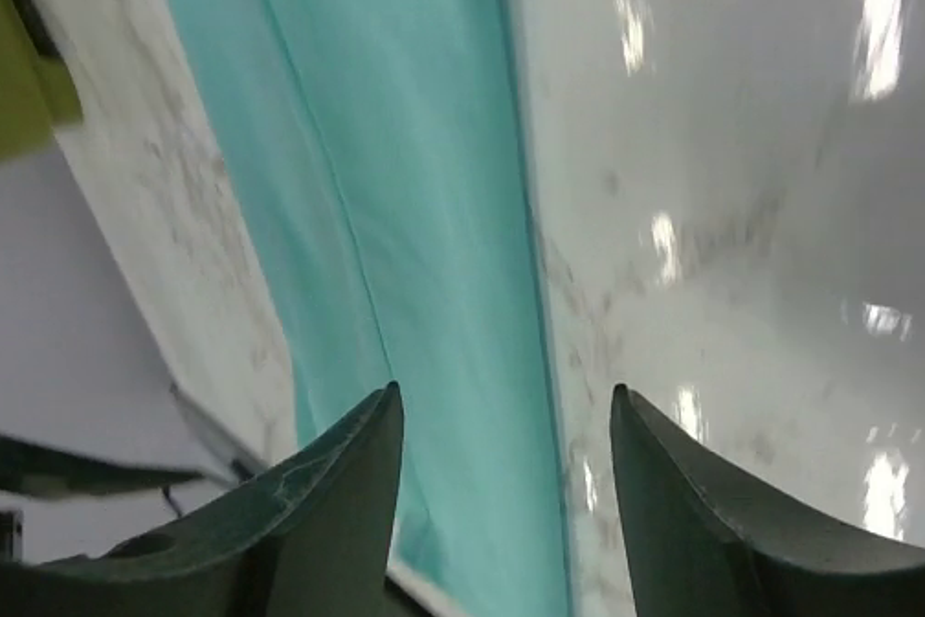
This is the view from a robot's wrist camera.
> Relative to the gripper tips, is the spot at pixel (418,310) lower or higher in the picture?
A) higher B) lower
A
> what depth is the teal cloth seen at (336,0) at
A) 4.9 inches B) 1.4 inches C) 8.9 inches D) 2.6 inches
C
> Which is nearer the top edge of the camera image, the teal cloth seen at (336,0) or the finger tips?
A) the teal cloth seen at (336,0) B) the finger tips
A
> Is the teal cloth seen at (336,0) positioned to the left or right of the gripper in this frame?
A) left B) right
A
